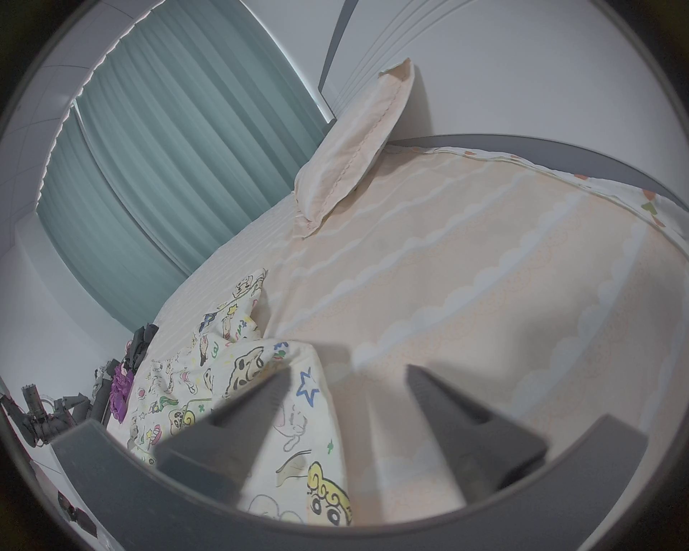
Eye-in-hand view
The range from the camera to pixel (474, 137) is 0.243 meters.
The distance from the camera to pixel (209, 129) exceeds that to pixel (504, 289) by 0.818 meters.
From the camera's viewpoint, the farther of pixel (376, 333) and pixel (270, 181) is pixel (270, 181).
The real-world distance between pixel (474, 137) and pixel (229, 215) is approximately 1.585 meters.
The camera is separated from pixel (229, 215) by 1.304 meters.
